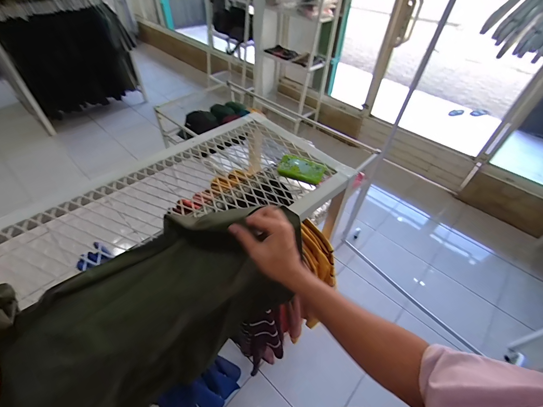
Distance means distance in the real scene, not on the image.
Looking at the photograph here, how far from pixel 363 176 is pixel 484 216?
136.1cm

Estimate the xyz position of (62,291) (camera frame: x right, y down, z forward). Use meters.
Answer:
(-0.338, 0.143, 0.436)

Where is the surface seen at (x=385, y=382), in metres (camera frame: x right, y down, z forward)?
(0.163, 0.256, 0.387)

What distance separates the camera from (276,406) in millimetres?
1275

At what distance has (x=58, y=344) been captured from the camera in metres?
0.378

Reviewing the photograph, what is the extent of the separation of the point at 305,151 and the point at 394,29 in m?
1.789

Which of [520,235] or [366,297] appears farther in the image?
[520,235]

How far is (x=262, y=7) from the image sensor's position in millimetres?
2325

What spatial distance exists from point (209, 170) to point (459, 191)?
2.323 meters

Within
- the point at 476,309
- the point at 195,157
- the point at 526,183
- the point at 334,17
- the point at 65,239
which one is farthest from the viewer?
the point at 334,17

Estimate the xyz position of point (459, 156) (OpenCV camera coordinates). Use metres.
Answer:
(1.464, -0.368, 2.106)

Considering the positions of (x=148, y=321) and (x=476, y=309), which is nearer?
(x=148, y=321)

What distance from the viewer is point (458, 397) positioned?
289mm

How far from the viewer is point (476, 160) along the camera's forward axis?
2.050m

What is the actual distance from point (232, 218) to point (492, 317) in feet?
6.397

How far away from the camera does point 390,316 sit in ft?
5.503

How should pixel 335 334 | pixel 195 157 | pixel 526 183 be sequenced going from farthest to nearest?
1. pixel 526 183
2. pixel 195 157
3. pixel 335 334

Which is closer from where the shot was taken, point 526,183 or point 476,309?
point 476,309

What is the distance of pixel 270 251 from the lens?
425 mm

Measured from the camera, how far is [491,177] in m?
2.034

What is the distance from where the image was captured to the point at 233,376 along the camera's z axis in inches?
29.39

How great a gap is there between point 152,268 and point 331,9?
2.414 metres

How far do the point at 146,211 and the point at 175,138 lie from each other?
1.302 metres
